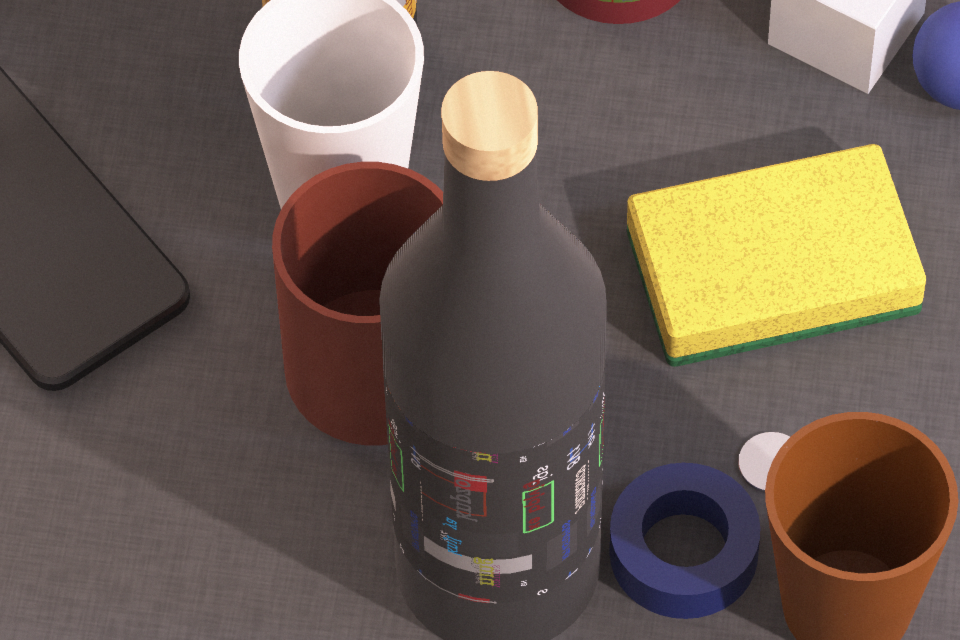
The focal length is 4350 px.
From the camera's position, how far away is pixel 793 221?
165.8 cm

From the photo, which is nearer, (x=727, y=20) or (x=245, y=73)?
(x=245, y=73)

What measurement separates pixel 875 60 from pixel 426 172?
0.595 feet

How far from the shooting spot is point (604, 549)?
5.297ft

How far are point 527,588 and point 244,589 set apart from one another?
118 mm

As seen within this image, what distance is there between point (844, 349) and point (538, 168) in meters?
0.143

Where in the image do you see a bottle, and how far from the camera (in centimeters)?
(494,388), 143.1 centimeters

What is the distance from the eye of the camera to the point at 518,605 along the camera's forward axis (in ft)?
5.125

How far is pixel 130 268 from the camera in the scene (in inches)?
65.76

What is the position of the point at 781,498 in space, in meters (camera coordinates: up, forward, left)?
(-0.064, 1.550, -0.108)

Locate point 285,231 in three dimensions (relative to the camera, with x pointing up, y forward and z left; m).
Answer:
(0.032, 1.590, 0.071)

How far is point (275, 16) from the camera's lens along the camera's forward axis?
1627 mm

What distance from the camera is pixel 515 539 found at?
4.981ft

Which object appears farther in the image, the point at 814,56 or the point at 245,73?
the point at 814,56

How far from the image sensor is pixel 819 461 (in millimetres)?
1560

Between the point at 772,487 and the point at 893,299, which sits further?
the point at 893,299

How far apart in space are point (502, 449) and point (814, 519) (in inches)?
6.76

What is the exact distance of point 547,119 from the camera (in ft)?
5.621
